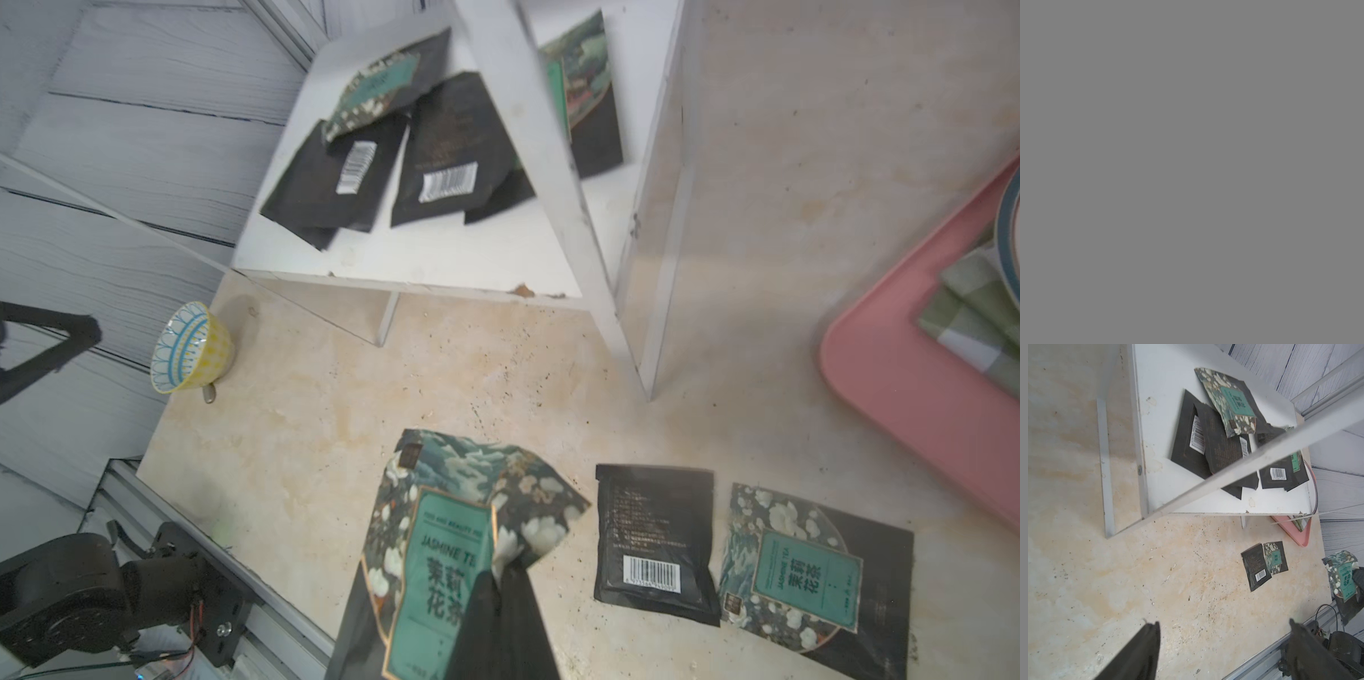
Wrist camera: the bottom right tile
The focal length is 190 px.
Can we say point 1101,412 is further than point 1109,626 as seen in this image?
Yes

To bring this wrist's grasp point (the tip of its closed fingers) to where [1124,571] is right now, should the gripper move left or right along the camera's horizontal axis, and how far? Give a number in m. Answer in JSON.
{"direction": "left", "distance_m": 0.113}

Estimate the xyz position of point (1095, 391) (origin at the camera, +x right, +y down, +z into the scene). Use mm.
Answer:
(-149, -169, 314)

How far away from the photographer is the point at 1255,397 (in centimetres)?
26.3

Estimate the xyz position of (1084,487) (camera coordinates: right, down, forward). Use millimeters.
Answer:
(-150, -30, 280)

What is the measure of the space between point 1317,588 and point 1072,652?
2.171 feet

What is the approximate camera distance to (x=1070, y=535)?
260 millimetres

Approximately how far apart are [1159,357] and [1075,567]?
24.3 centimetres

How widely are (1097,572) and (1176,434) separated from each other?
20.4 cm

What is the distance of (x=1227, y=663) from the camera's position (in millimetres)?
344

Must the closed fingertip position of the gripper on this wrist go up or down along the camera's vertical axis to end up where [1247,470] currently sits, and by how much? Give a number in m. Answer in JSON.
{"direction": "up", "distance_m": 0.071}

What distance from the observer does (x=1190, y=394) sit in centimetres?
19.6

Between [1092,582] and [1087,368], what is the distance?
293 millimetres

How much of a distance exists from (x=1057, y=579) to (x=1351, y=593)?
391 mm

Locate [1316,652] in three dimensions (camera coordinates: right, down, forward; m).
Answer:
(0.045, 0.049, 0.063)

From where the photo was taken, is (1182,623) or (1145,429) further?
(1182,623)

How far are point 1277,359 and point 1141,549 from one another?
0.654 meters

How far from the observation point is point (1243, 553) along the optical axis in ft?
1.366

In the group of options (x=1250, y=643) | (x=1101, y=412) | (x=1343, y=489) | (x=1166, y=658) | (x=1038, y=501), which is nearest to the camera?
(x=1038, y=501)

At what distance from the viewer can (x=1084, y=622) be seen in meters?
0.249

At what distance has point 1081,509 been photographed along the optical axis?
0.896ft

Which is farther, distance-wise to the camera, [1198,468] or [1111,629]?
[1111,629]

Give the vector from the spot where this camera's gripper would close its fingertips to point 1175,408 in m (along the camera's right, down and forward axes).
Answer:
(-0.029, -0.146, 0.094)

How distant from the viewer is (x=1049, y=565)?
24.3 cm

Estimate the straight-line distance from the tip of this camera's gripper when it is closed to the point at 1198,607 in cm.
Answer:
26.7

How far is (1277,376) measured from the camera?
62.4cm

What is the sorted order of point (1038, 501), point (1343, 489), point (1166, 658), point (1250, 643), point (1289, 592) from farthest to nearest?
point (1343, 489)
point (1289, 592)
point (1250, 643)
point (1166, 658)
point (1038, 501)
